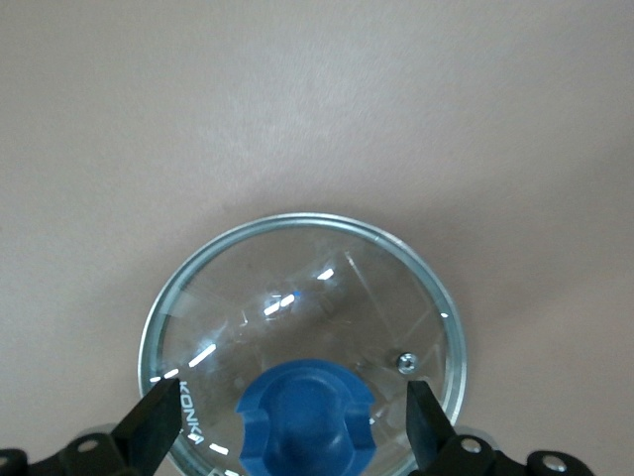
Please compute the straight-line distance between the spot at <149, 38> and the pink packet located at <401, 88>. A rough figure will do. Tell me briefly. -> I don't see any pink packet in this image.
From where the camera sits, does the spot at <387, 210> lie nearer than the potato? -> The camera can't see the potato from here.
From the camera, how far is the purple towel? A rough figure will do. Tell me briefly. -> This photo doesn't show any purple towel.
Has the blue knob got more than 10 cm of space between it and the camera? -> yes
